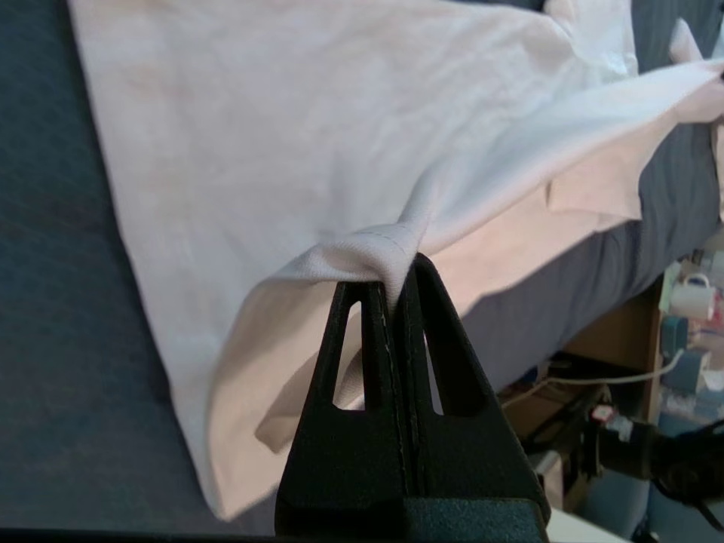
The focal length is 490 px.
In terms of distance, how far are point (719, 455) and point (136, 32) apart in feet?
2.585

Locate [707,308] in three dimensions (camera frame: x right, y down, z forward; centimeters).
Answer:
(84.6, 9.2, 123.3)

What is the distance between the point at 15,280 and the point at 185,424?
0.090m

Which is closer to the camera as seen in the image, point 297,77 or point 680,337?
point 297,77

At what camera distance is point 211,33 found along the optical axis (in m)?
0.184

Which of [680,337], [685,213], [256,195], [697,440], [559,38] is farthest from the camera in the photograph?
[680,337]

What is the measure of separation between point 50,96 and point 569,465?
752mm

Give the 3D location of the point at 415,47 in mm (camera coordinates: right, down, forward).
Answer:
(31, -131, 292)

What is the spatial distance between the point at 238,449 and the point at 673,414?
1476 millimetres

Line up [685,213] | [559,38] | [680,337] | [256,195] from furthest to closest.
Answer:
[680,337] > [685,213] > [559,38] > [256,195]

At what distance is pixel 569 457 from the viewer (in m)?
0.699

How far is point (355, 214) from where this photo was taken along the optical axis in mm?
269

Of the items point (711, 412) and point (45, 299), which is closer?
point (45, 299)

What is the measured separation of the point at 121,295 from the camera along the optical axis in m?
0.187

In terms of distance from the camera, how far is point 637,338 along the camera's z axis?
1305mm

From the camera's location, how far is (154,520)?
21.2 cm

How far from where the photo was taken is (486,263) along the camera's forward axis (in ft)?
1.240

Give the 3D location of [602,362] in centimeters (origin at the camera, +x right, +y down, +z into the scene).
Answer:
(67.3, 25.6, 140.2)

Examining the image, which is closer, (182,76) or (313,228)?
(182,76)

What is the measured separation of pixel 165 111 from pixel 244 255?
2.65 inches

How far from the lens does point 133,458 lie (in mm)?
199

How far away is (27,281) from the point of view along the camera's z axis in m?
0.160
